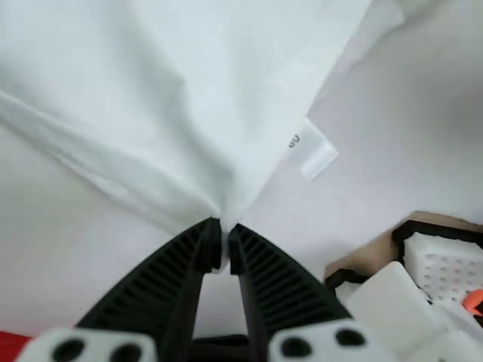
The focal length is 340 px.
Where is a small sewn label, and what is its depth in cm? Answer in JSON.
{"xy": [311, 154], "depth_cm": 18.3}
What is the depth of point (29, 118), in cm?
15.4
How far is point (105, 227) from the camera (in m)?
0.19
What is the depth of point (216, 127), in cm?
16.0
